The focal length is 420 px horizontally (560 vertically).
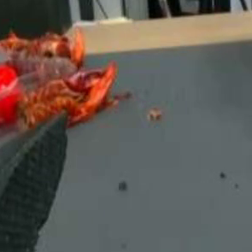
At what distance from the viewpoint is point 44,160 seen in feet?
0.382

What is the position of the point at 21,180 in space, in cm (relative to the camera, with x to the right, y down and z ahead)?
(-2.4, 1.0, 10.4)

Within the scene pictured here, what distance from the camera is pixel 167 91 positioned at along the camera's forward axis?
40.2cm

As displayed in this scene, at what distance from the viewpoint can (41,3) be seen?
2.345 ft

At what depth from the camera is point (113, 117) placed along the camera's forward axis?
0.365m

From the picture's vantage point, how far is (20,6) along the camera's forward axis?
2.359 feet

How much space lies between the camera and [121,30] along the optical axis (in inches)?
27.91

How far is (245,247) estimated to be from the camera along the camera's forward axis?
0.637 ft

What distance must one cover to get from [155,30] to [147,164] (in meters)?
0.415

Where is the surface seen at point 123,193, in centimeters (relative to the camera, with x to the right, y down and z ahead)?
(0.0, 3.1, 25.6)

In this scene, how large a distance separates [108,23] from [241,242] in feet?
2.081

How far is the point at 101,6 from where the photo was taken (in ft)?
6.061

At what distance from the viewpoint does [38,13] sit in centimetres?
72.0

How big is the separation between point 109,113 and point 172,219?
16.2 centimetres

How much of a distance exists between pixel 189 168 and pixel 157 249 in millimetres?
70

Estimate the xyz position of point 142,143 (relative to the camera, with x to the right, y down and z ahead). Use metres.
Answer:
(0.014, 0.010, 0.310)

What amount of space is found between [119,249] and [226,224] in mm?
56
